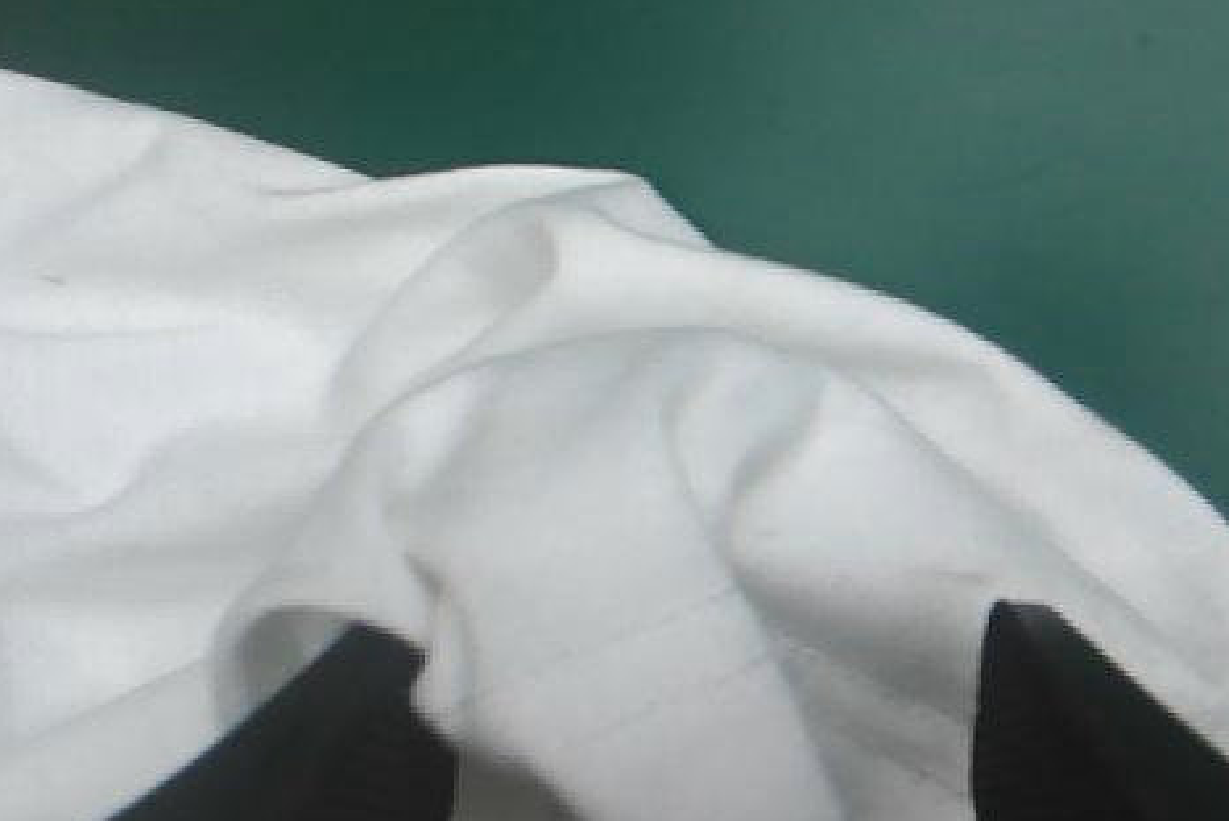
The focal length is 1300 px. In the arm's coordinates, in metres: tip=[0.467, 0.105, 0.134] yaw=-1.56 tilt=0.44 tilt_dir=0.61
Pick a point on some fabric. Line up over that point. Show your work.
Fabric: pixel (214, 394)
Where the gripper would land: (763, 641)
Gap right in the image ≈ -0.080 m
Gap up in the image ≈ 0.024 m
Image right, in the arm's axes = (cos(yaw), sin(yaw)) = (cos(-1.56), sin(-1.56)) = (0.011, -1.000)
Image up, in the arm's axes = (-sin(yaw), cos(yaw)) = (1.000, 0.011)
Move = gap right × image right + gap up × image up = -0.080 × (0.011, -1.000) + 0.024 × (1.000, 0.011) = (0.023, 0.080) m
New position = tip + move = (0.467, 0.105) + (0.023, 0.080) = (0.490, 0.185) m
Length of the move = √(0.023² + 0.080²) = 0.083 m
Already lined up (within 0.02 m)? 0.083 ≥ 0.02, so no
